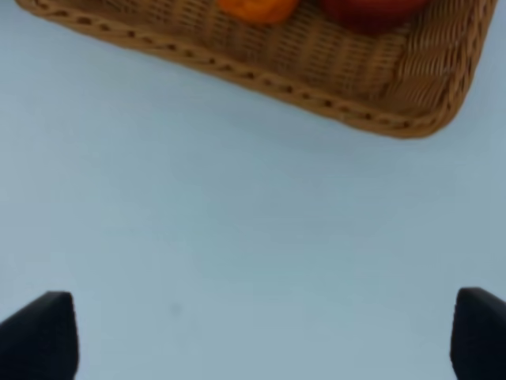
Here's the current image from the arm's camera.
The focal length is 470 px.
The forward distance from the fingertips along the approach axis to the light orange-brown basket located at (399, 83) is 24 centimeters.
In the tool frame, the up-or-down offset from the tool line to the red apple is 6 centimeters up.
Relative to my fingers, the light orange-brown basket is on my right.
